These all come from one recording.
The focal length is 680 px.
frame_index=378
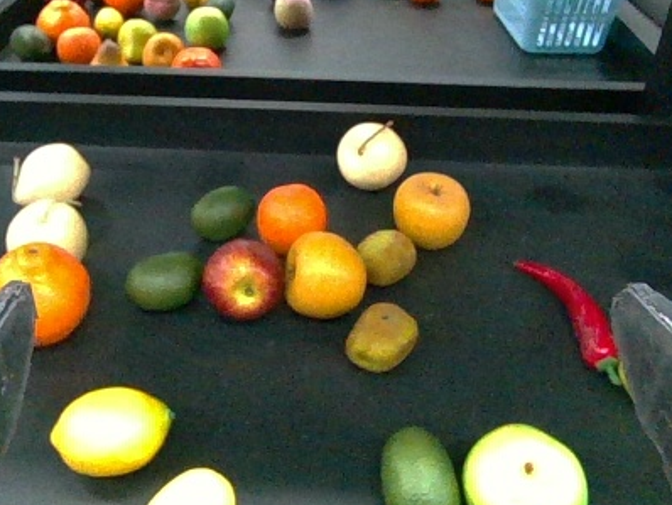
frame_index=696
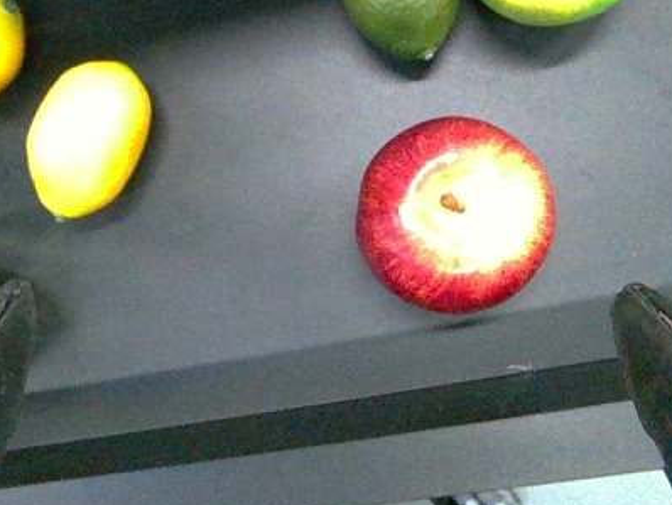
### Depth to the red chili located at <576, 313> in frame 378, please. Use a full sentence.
The distance from the camera to the red chili located at <576, 313> in frame 378 is 66.2cm.

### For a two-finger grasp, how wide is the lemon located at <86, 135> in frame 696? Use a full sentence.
The width across the lemon located at <86, 135> in frame 696 works out to 5.7cm.

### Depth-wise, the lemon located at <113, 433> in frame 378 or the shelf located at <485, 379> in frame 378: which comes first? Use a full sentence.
Of the lemon located at <113, 433> in frame 378 and the shelf located at <485, 379> in frame 378, the one in front from the camera's view is the lemon.

